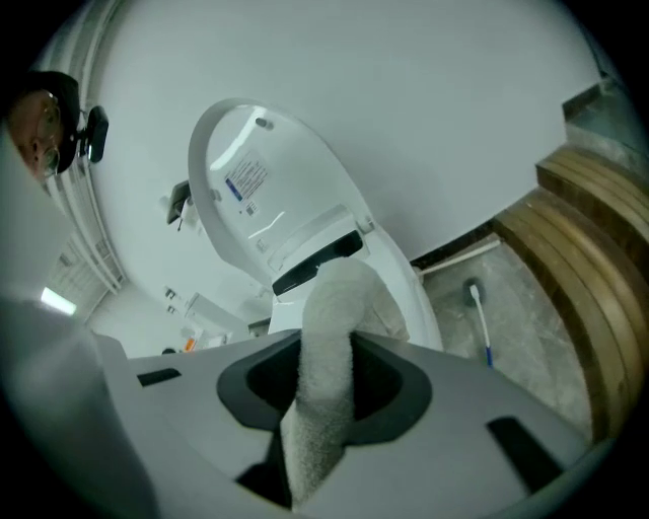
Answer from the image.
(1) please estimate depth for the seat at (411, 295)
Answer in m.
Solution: 0.22
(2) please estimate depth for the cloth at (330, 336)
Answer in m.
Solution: 0.08
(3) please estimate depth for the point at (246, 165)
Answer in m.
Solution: 0.35
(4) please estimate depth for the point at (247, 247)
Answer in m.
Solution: 0.46
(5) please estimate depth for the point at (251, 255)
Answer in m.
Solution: 0.47
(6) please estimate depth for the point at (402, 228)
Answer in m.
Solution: 0.58
